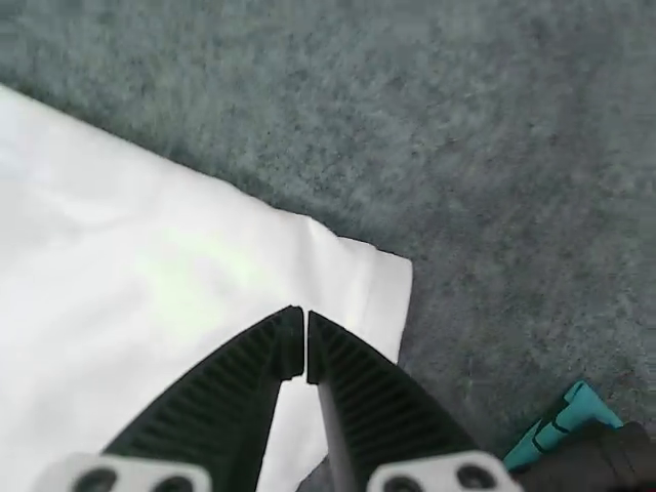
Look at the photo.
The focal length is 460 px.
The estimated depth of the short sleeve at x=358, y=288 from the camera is 22.2 centimetres.
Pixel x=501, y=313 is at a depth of 23.5 centimetres.
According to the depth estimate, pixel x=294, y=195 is 21.1 centimetres from the camera.
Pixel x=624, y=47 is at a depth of 21.8 centimetres.
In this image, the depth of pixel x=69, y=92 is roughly 19.1 centimetres.
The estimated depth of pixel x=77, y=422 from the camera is 21.5 centimetres.
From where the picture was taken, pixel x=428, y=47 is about 20.6 centimetres away.
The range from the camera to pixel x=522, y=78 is 21.4 centimetres.
